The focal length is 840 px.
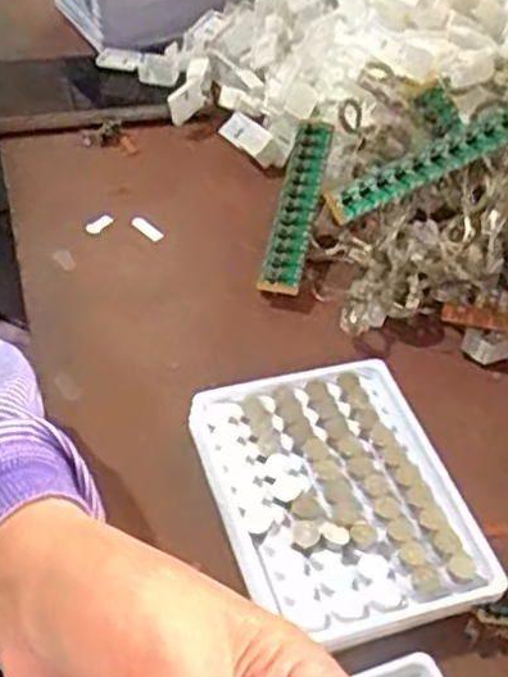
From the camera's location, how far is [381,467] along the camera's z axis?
1.185 ft

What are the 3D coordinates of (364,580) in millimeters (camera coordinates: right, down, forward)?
(44, 95, 326)

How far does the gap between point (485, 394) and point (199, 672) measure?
0.264m

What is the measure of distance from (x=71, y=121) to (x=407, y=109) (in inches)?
9.06

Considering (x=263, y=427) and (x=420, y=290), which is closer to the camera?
(x=263, y=427)

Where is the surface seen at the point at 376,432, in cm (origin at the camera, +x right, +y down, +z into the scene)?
(5.5, 4.2, 37.7)

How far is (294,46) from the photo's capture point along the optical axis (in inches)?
24.32

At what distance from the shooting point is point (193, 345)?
445 mm

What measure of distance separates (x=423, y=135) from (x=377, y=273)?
0.302 feet

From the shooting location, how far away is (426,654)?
315 mm

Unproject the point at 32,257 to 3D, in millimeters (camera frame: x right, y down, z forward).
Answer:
(-129, -46, 494)

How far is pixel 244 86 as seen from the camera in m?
0.612

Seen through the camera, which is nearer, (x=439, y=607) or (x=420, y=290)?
(x=439, y=607)

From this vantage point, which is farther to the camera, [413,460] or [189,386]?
[189,386]

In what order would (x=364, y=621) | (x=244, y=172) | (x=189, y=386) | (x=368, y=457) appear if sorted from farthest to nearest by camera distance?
(x=244, y=172) → (x=189, y=386) → (x=368, y=457) → (x=364, y=621)

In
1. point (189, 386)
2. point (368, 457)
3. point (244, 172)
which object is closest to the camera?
point (368, 457)

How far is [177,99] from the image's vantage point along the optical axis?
58.9cm

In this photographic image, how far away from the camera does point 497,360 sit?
442 mm

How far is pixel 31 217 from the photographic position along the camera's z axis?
519 mm

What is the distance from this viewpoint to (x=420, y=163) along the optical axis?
0.462 meters

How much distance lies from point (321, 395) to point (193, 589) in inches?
6.72

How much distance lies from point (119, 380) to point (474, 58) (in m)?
0.281

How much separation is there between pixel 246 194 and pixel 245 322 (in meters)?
0.107
